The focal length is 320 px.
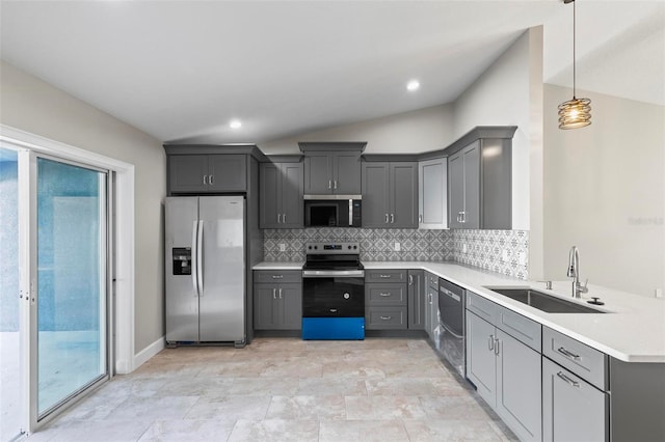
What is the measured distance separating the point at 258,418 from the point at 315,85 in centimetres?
297

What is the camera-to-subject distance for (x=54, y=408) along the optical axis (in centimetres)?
253

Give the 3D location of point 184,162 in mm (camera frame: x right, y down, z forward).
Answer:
(-1858, -737, 4016)

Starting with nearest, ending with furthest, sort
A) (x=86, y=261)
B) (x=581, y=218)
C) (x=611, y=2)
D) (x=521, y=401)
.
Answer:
1. (x=521, y=401)
2. (x=611, y=2)
3. (x=86, y=261)
4. (x=581, y=218)

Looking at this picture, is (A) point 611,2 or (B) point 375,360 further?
(B) point 375,360

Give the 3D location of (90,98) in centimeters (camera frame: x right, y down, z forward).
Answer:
(-197, -100, 261)

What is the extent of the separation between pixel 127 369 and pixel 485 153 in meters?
4.19

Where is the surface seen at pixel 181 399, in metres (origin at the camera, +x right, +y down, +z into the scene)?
(-1.29, 1.53, 2.73)

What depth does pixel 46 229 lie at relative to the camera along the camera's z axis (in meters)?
2.54

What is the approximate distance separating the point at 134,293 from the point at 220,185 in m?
1.53

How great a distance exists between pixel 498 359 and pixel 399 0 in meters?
2.58

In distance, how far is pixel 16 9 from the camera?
1.60 m

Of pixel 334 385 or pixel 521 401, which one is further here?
pixel 334 385

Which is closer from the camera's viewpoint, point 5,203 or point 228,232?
point 5,203

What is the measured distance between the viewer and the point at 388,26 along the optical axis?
2.35 m

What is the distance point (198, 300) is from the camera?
387cm

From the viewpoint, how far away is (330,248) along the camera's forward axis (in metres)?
4.62

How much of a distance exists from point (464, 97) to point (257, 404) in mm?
4233

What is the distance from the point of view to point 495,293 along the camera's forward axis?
2502 millimetres

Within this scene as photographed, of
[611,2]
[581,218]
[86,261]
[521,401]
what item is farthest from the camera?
[581,218]

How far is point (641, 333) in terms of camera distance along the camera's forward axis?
5.04 feet

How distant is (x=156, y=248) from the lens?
3758mm

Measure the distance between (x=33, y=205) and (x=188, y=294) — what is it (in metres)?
1.87
